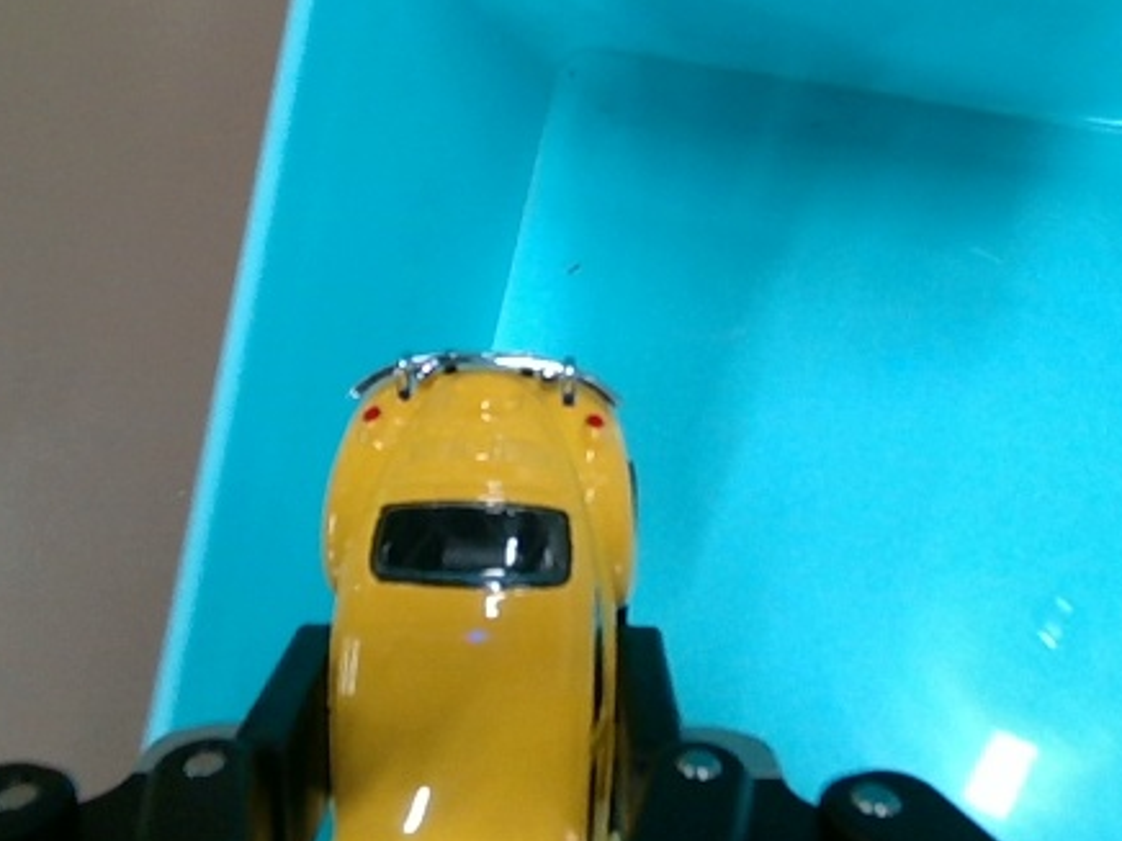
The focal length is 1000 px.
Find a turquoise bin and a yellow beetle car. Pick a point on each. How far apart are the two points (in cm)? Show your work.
Turquoise bin: at (935, 196), depth: about 24.0 cm
Yellow beetle car: at (482, 474), depth: about 13.6 cm
Gap across the image: about 11.5 cm
Depth gap = 24.0 - 13.6 = 10.4 cm
Distance = sqrt(gap across the image^2 + depth gap^2) = sqrt(11.5^2 + 10.4^2) = 15.5 cm
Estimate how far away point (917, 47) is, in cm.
20.7
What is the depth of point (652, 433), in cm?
26.5
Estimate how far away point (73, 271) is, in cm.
33.9
